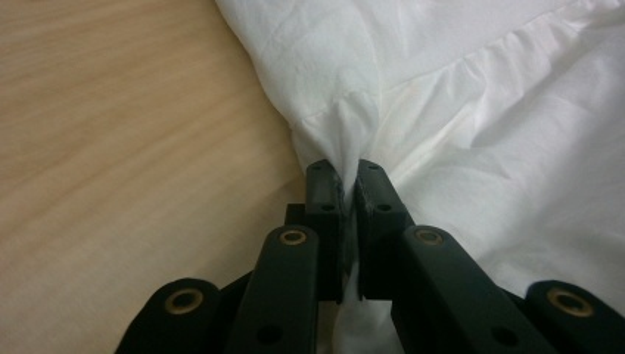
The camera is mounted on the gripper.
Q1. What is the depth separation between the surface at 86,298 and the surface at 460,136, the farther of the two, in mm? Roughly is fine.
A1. Estimated 43 mm.

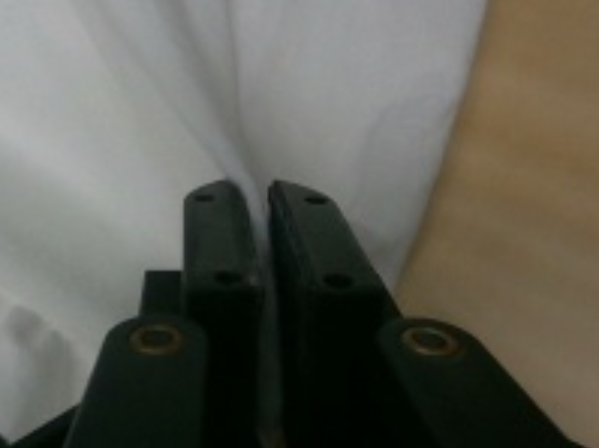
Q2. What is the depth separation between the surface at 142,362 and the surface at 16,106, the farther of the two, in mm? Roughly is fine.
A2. Estimated 91 mm.

